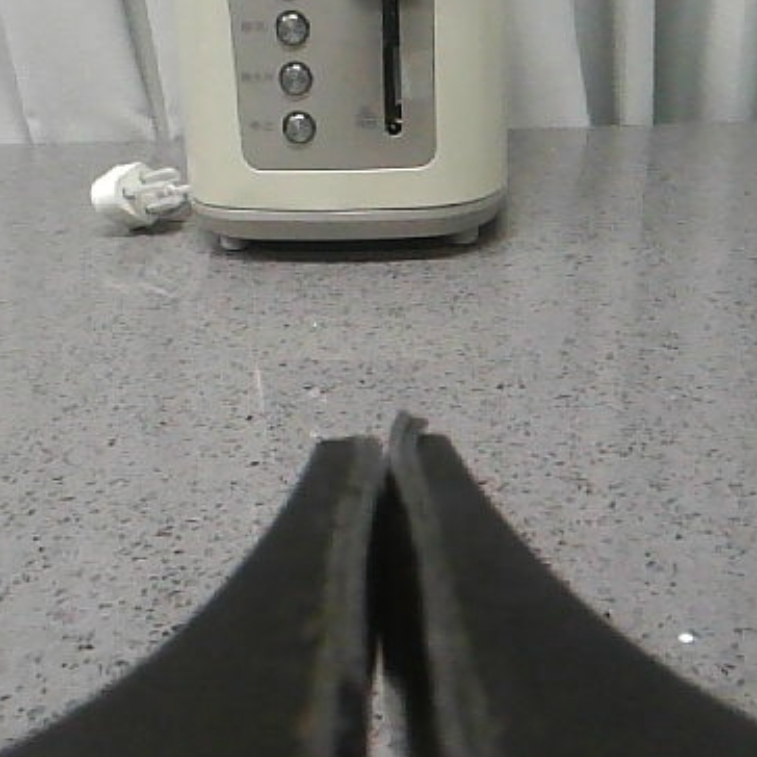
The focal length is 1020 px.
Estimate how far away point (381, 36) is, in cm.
41.4
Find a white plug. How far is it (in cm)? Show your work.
Position in the image: (136, 194)
Edges: (140, 163), (140, 227)
Size in pixels = 227 - 163 = 64 px
True size ≈ 3.2 cm
Distance from the camera = focal length * true size / size in pixels = 1020 * 3.2 / 64 = 51.0 cm
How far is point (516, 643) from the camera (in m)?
0.074
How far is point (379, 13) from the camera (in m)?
0.411
